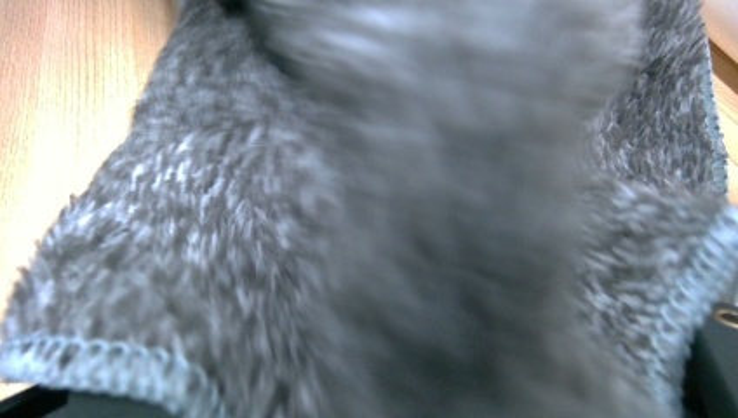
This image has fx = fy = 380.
What's the depth to the spot at pixel <719, 93> (centimeters)?
Close to 14.4 centimetres.
What's the depth to the spot at pixel <47, 74> (centimeters)?
Close to 14.8 centimetres.
What's the depth to the spot at pixel <103, 75> (centimeters)?
Close to 14.8 centimetres.
What's the depth to the spot at pixel <68, 84> (centimeters)?
Close to 14.5 centimetres.
